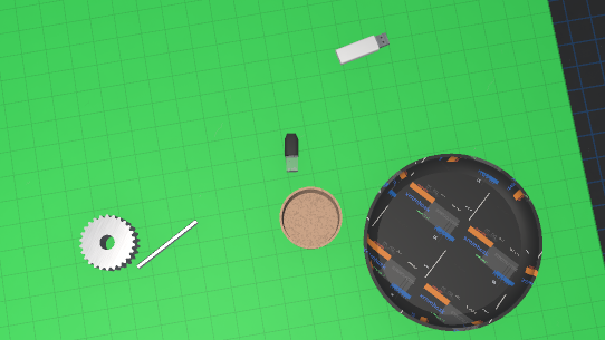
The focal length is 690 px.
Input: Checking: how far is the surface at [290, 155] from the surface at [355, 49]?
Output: 4.9 inches.
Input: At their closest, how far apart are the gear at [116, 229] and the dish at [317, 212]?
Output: 5.4 inches.
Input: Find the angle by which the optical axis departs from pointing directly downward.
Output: 11°.
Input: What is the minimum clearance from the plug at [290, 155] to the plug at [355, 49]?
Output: 3.3 inches.
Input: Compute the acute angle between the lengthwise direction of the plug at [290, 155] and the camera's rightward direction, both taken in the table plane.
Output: 88°.
